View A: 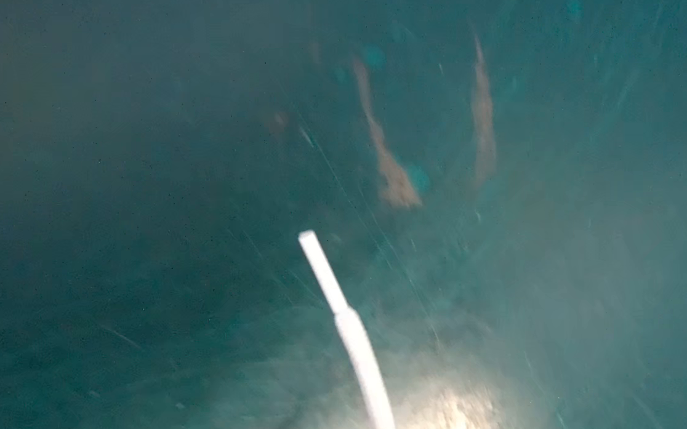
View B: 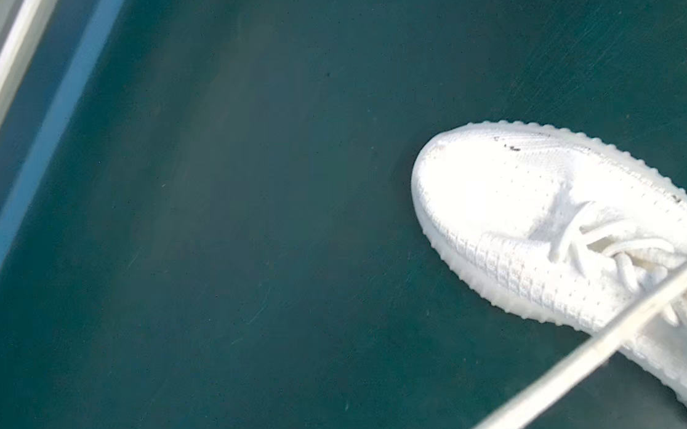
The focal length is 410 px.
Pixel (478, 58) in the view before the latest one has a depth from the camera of 17.8 centimeters.
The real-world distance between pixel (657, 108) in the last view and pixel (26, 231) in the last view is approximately 48.8 centimeters.
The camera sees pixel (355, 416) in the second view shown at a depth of 24.2 centimeters.
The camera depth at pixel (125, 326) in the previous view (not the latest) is 14.9 centimeters.
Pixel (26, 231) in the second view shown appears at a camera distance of 40.6 centimeters.
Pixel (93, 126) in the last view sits 39.7 centimeters from the camera.
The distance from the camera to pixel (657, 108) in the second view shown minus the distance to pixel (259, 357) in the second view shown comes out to -6.4 centimeters.
